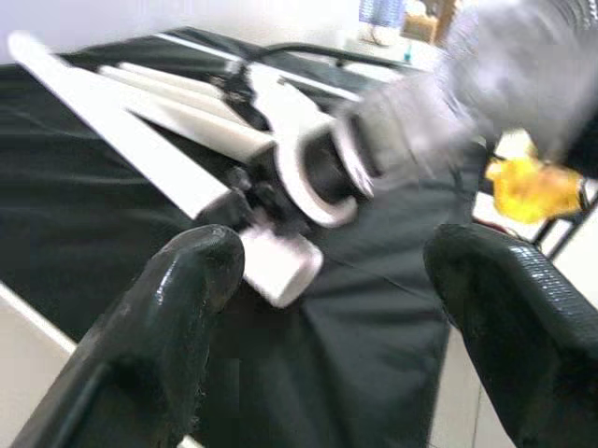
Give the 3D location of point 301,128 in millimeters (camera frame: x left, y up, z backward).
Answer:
(0, 56, -223)

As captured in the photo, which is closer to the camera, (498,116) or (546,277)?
(546,277)

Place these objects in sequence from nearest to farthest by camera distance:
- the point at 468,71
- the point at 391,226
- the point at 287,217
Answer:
the point at 468,71, the point at 287,217, the point at 391,226

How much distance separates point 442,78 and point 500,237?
0.438ft

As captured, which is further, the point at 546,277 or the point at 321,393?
the point at 321,393

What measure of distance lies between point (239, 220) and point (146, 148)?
0.494 ft

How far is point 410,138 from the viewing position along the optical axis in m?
0.20

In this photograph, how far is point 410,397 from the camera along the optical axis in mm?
253

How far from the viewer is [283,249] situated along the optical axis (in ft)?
0.83

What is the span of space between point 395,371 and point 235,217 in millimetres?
154

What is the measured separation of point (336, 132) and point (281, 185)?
0.143 ft

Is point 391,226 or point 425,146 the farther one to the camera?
point 391,226

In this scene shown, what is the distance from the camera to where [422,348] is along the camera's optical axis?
0.920 ft

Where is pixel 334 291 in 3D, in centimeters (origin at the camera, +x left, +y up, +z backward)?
(-2.7, -5.6, -31.4)

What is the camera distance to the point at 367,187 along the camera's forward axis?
0.22 m

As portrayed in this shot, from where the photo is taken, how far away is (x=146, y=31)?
84.5 cm

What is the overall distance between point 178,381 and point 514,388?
59 mm

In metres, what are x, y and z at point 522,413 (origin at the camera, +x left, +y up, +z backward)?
(-0.039, -0.033, -0.066)

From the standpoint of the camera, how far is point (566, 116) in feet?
0.55

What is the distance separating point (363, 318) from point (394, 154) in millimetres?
146

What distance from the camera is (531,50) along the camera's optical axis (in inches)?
6.05

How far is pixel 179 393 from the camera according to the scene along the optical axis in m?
0.07

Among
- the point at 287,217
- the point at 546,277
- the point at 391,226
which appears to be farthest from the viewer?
the point at 391,226
